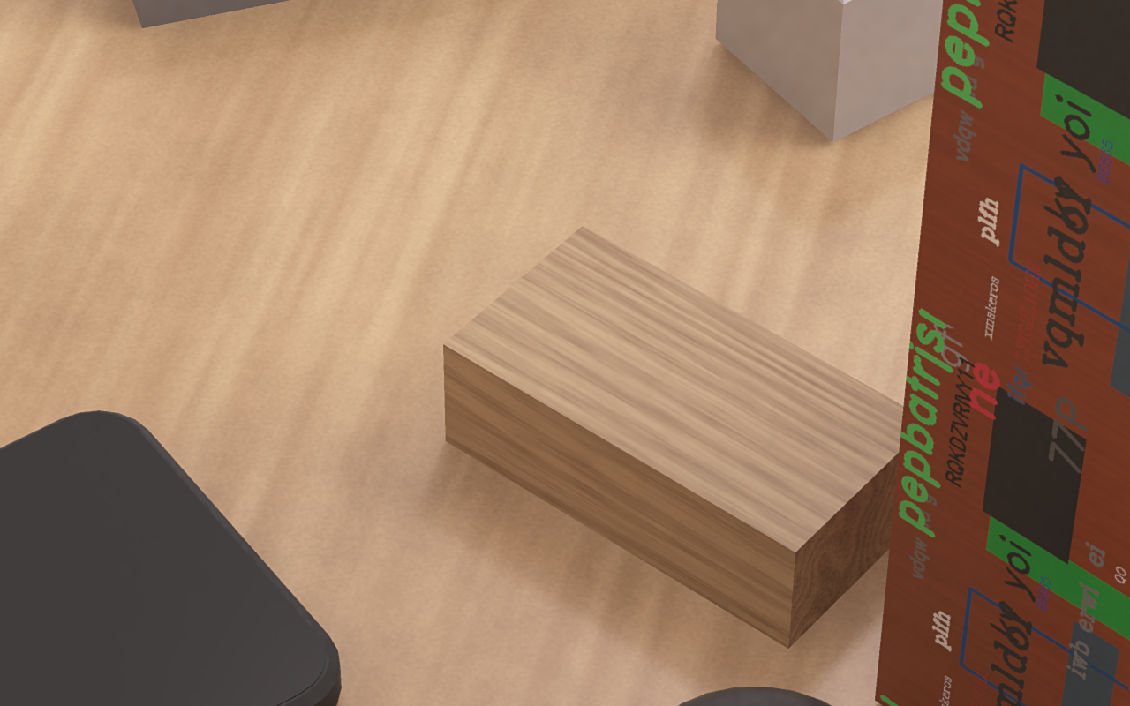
Along the viewing direction, how far away is the surface at (x=41, y=676)? Answer: 22.0 inches
Find the depth of the block at (x=679, y=432). Answer: 22.7 inches
I want to know how far the surface at (x=924, y=79) is from the camera. Answer: 25.8 inches
how far the surface at (x=379, y=454) from the block at (x=679, y=432) Answer: 2.1 inches
what depth is the surface at (x=1014, y=662) at Answer: 21.1 inches
